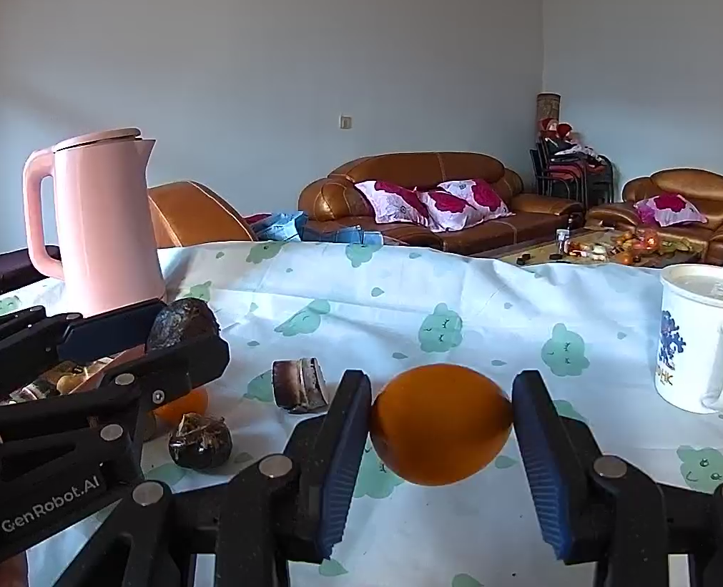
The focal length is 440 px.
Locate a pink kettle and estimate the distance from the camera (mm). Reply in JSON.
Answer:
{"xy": [100, 222], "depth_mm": 446}

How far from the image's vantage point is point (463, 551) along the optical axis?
184mm

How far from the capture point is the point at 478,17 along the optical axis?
3425mm

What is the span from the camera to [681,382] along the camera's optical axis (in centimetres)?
25.4

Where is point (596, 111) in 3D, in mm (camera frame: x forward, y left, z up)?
(3696, -2326, 1854)

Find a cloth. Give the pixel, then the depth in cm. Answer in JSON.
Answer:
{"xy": [397, 563], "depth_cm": 18.2}

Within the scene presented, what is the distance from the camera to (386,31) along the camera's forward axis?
9.722 feet

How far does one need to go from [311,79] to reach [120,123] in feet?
4.342

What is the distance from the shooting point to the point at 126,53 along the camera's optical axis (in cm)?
202.7

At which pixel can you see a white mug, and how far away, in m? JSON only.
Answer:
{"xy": [708, 342], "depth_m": 0.228}

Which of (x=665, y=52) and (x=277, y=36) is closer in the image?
(x=277, y=36)

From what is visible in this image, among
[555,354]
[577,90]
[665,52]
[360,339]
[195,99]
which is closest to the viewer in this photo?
[555,354]

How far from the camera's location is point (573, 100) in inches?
152.64

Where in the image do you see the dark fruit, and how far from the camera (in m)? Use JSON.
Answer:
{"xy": [184, 321], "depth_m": 0.169}

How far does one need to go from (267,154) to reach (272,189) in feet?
0.764

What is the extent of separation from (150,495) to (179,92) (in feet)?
9.036

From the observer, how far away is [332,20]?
269.7 cm

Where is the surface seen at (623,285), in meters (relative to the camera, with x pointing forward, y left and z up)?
(0.377, -0.255, 0.005)

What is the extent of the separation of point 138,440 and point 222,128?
8.991 feet

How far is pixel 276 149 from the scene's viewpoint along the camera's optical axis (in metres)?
2.755

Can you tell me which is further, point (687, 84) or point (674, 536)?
point (687, 84)
